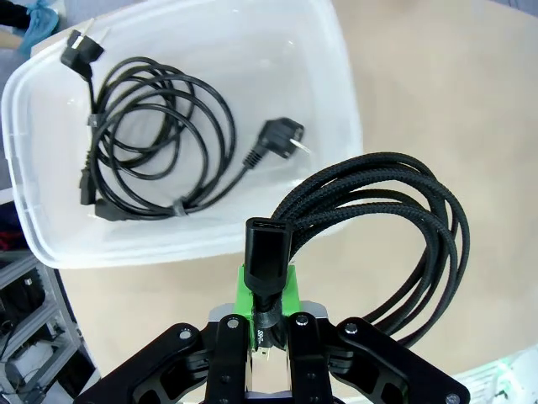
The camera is 13 in above the table.
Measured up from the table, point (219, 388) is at 11 in.
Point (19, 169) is 4 in above the table.
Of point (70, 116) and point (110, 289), point (110, 289) is lower.
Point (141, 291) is 0 in above the table.
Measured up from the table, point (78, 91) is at 1 in.
